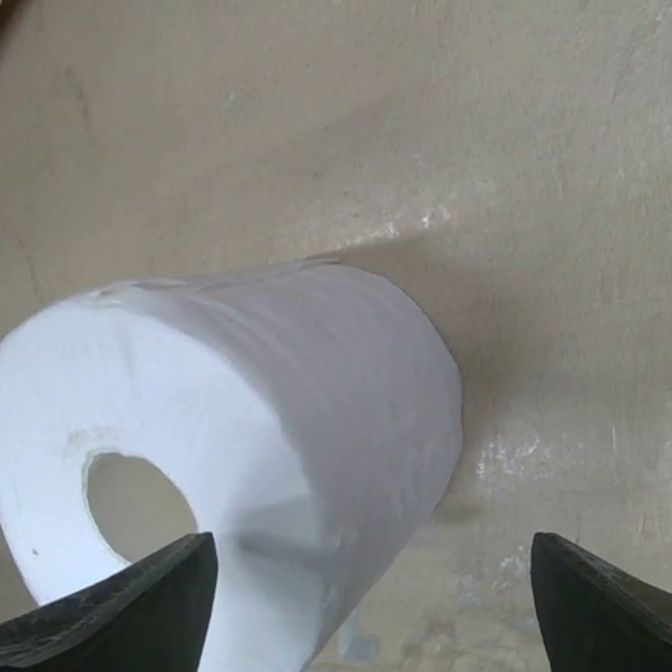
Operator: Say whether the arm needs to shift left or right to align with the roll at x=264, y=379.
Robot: Left.
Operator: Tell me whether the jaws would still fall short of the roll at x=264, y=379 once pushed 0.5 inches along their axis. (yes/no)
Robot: Yes.
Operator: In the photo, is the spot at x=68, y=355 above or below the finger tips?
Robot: Above.
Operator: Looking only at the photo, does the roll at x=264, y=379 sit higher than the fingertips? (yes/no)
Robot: Yes.
